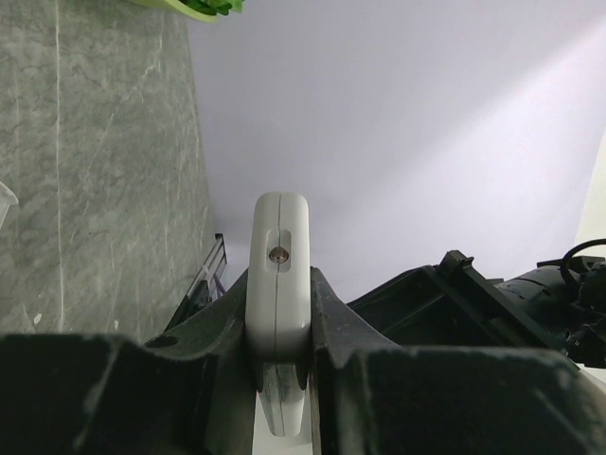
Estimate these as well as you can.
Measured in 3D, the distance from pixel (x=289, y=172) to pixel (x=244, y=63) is 22.5 centimetres.
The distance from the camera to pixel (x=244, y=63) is 70.1 centimetres.
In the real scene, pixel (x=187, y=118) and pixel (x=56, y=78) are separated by 34.9 centimetres, point to point.
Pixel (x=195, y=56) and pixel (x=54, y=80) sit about 45.6 centimetres from each other.
